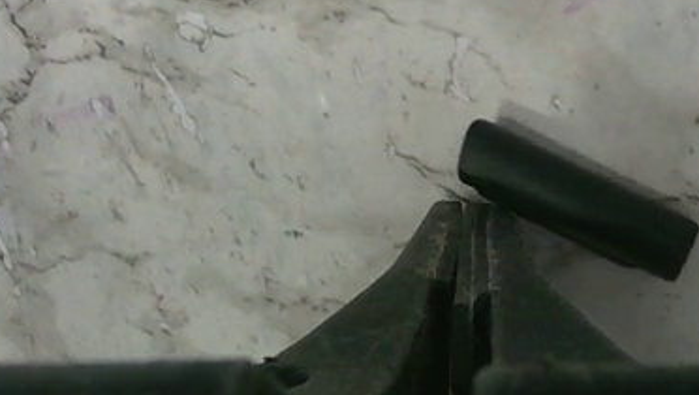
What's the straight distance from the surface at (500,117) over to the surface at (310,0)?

Roughly 4.2 centimeters.

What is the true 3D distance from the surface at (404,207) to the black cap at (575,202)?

~3.8 centimeters

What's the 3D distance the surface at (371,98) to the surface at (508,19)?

approx 3.2 centimeters

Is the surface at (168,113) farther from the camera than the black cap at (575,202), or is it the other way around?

The farther one is the surface at (168,113).

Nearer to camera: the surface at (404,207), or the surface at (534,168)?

Pretty sure it's the surface at (534,168).

